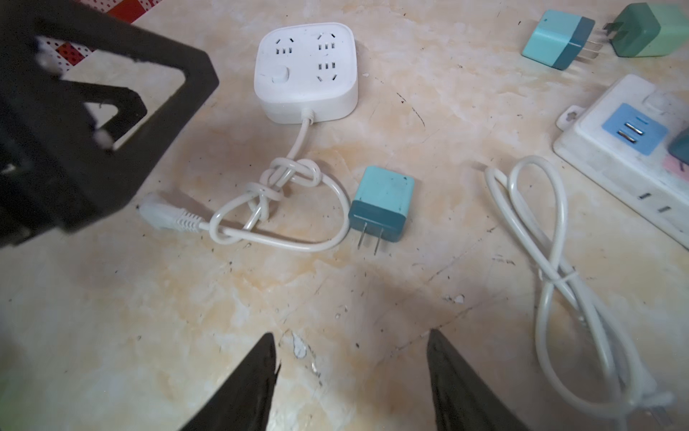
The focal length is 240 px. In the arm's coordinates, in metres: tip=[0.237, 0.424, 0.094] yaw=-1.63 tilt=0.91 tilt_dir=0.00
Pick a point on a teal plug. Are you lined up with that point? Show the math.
Teal plug: at (379, 210)
Where the gripper would land if it went straight down: (355, 341)
Error right in the image ≈ 0.020 m
Error up in the image ≈ 0.079 m
Image right, in the arm's axes = (cos(yaw), sin(yaw)) = (cos(-1.63), sin(-1.63)) = (-0.059, -0.998)
Image up, in the arm's axes = (-sin(yaw), cos(yaw)) = (0.998, -0.059)
Move = error right × image right + error up × image up = 0.020 × (-0.059, -0.998) + 0.079 × (0.998, -0.059) = (0.078, -0.025) m
Target = tip + move = (0.237, 0.424) + (0.078, -0.025) = (0.315, 0.399) m
Length of the move = √(0.078² + (-0.025)²) = 0.082 m
Lined up (within 0.02 m)? 0.082 ≥ 0.02, so no
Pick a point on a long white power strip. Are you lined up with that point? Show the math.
Long white power strip: at (613, 142)
Where the gripper would land if it went straight down: (355, 341)
Error right in the image ≈ 0.194 m
Error up in the image ≈ 0.122 m
Image right, in the arm's axes = (cos(yaw), sin(yaw)) = (cos(-1.63), sin(-1.63)) = (-0.059, -0.998)
Image up, in the arm's axes = (-sin(yaw), cos(yaw)) = (0.998, -0.059)
Move = error right × image right + error up × image up = 0.194 × (-0.059, -0.998) + 0.122 × (0.998, -0.059) = (0.110, -0.201) m
Target = tip + move = (0.237, 0.424) + (0.110, -0.201) = (0.347, 0.223) m
Length of the move = √(0.110² + (-0.201)²) = 0.229 m
Lined up (within 0.02 m)? 0.229 ≥ 0.02, so no
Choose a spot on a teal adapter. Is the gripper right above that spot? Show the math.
Teal adapter: at (558, 38)
Where the gripper would land if it went straight down: (355, 341)
Error right in the image ≈ 0.196 m
Error up in the image ≈ 0.237 m
Image right, in the arm's axes = (cos(yaw), sin(yaw)) = (cos(-1.63), sin(-1.63)) = (-0.059, -0.998)
Image up, in the arm's axes = (-sin(yaw), cos(yaw)) = (0.998, -0.059)
Move = error right × image right + error up × image up = 0.196 × (-0.059, -0.998) + 0.237 × (0.998, -0.059) = (0.225, -0.210) m
Target = tip + move = (0.237, 0.424) + (0.225, -0.210) = (0.462, 0.214) m
Length of the move = √(0.225² + (-0.210)²) = 0.308 m
Lined up (within 0.02 m)? 0.308 ≥ 0.02, so no
